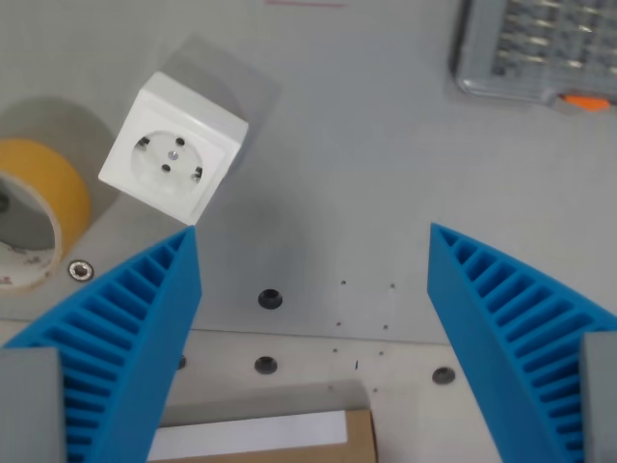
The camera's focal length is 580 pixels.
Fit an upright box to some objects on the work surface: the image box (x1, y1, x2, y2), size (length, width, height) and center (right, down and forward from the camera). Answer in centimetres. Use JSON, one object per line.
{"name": "white power socket", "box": [98, 72, 248, 225], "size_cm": [6.2, 6.1, 5.0], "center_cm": [-7.8, -5.1, 35.1]}

